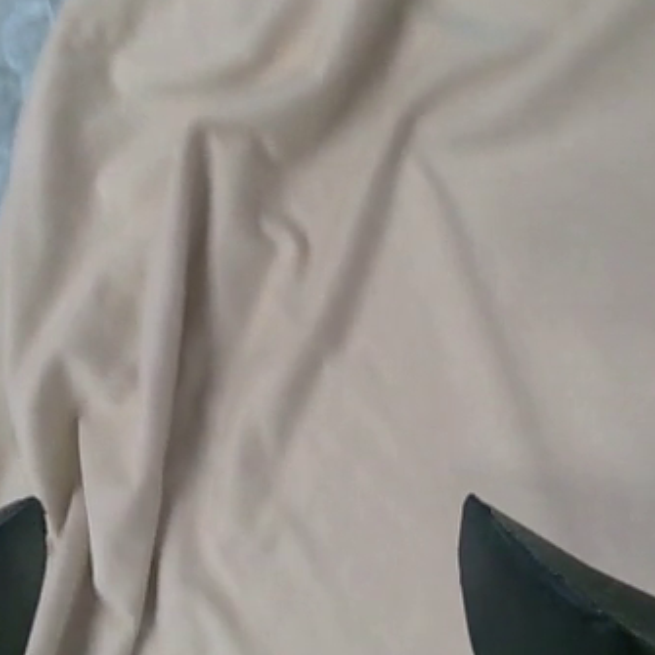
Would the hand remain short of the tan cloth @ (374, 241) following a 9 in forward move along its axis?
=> no
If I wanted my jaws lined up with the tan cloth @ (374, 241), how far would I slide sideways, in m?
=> right: 0.045 m
